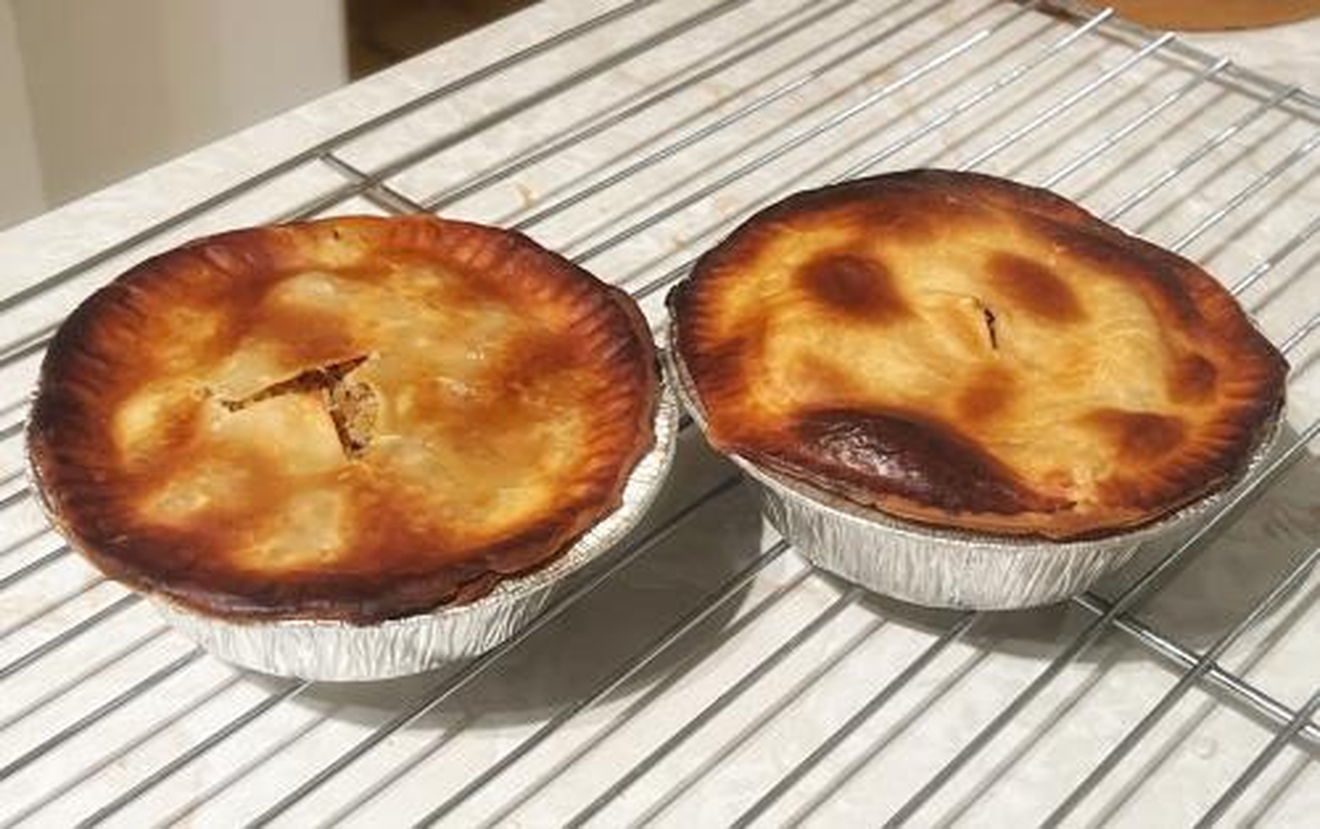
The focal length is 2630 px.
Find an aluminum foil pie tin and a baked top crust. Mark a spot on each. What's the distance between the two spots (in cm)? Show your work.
Aluminum foil pie tin: at (426, 627), depth ~ 55.7 cm
Baked top crust: at (341, 418), depth ~ 59.8 cm
Offset across the image ~ 5.0 cm
Depth offset = 59.8 - 55.7 = 4.1 cm
Total distance = sqrt(offset across the image**2 + depth offset**2) = sqrt(5.0**2 + 4.1**2) = 6.5 cm
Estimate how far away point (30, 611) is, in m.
0.618
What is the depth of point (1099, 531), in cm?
58.2
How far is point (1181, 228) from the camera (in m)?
0.770
